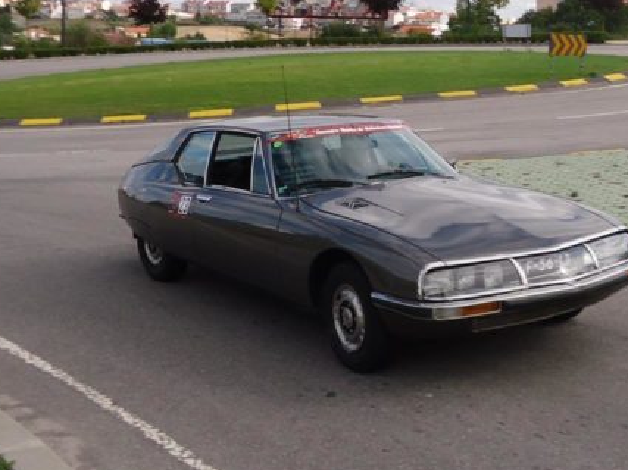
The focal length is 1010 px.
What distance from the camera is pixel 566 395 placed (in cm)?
544

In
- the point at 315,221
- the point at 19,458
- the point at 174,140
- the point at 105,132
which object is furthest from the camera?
the point at 105,132

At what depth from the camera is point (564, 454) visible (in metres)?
4.74

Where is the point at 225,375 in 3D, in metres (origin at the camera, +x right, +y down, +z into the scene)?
(-0.50, 0.81, 6.15)

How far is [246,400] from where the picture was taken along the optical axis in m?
5.73

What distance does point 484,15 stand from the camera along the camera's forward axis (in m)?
76.9

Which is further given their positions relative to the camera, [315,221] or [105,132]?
[105,132]

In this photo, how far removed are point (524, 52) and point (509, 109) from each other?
25978 millimetres

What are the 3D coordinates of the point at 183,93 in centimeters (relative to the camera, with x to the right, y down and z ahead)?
(-348, -385, 2761)

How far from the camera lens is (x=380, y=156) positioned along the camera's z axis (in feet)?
22.7

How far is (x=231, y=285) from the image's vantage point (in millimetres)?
8165

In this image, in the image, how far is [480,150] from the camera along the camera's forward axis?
15.4m

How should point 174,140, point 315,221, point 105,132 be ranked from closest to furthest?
point 315,221 < point 174,140 < point 105,132

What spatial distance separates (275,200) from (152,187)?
188 centimetres

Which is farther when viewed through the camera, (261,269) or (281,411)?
(261,269)

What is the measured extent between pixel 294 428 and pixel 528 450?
121 cm

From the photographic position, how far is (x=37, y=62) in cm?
5510

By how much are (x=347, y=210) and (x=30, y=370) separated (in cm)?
216

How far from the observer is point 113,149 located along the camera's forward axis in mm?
17748

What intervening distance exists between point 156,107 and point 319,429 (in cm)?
2020

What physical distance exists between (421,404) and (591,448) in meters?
1.02

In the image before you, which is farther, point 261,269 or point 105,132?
point 105,132

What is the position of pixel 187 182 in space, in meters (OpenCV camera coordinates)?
(-0.93, -0.40, 7.76)
